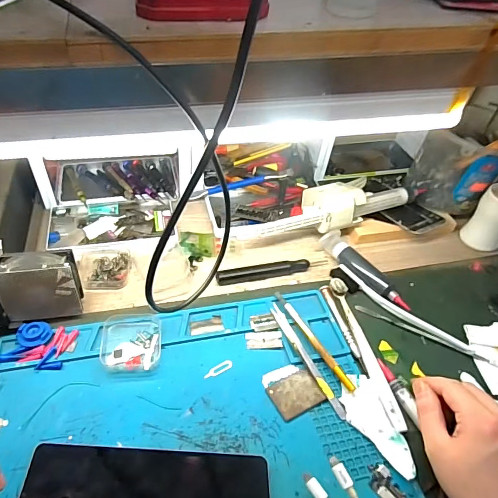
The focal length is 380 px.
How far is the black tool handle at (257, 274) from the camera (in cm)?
49.5
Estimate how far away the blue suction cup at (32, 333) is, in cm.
41.8
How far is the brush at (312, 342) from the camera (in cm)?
42.6
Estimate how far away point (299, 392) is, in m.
0.386
